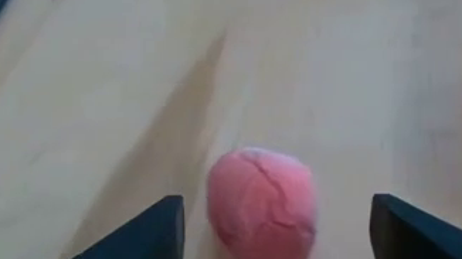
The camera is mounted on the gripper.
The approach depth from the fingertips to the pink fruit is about 7mm.
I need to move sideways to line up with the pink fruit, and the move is 4mm to the left.
